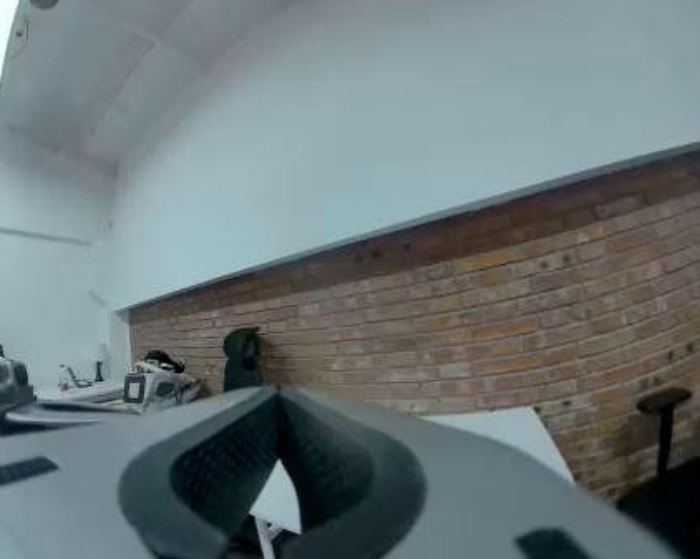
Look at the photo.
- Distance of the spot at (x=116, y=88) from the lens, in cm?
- About 107.5 cm.
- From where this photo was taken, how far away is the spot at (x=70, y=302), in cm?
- About 127.4 cm.
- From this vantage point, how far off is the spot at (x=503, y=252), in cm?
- About 80.7 cm.
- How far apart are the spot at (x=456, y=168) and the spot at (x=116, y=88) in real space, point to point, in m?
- About 2.348 m.
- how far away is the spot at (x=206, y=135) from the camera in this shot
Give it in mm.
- About 1197 mm.
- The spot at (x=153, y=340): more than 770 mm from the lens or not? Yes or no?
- Yes.
